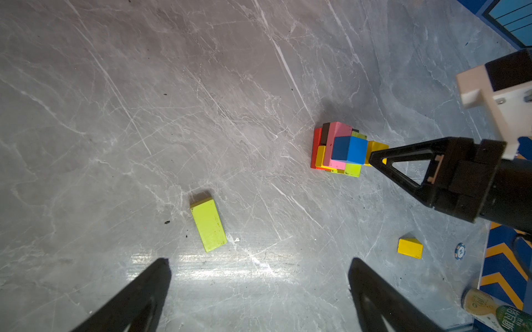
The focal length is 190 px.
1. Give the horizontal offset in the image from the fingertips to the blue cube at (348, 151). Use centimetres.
Best guess: 11.4 centimetres to the right.
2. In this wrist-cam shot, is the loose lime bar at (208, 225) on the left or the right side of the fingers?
Left, I think.
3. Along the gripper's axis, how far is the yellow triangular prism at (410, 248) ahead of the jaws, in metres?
0.201 metres more.
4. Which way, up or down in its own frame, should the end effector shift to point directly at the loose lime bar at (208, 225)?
The gripper should go down.
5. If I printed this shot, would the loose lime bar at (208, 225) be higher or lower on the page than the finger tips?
In the shot, the loose lime bar at (208, 225) appears higher than the finger tips.
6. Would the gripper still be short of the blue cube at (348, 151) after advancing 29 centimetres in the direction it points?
Nope.
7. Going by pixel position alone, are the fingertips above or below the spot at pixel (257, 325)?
The fingertips appear above the spot at pixel (257, 325) in the picture.
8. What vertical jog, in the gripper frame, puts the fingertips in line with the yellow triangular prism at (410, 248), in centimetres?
It's 22.7 centimetres down in the gripper's frame.
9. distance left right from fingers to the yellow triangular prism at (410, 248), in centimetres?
It's 31.1 centimetres to the right.
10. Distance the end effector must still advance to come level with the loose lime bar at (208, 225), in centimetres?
The loose lime bar at (208, 225): 12.1 centimetres.
